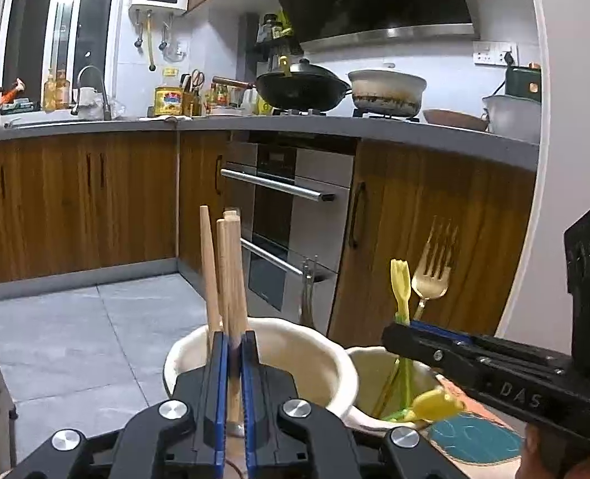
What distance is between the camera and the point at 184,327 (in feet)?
4.129

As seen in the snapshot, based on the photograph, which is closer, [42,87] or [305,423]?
[305,423]

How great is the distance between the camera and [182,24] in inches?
69.71

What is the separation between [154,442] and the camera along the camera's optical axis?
0.194 feet

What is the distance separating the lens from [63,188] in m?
1.215

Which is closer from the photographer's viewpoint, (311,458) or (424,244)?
(311,458)

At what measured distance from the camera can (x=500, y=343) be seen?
0.189 meters

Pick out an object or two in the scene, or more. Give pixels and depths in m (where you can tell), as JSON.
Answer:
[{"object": "upright chopstick", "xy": [231, 286]}, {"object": "pot", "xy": [323, 368], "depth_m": 0.156}]

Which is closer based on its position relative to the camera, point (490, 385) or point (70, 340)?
point (490, 385)

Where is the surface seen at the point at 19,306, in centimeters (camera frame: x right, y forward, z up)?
(-120.6, 112.6, -28.7)

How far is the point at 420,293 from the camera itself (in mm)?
237

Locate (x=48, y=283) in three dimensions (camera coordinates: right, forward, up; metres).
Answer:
(-1.128, 1.266, -0.194)

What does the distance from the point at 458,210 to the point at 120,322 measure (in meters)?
1.233

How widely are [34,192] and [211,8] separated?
1.416 metres

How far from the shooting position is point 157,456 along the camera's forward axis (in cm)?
5.6

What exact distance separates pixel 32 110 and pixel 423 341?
2.142 meters

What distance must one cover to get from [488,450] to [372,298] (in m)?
0.518

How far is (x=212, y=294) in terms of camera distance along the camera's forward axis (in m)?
0.139
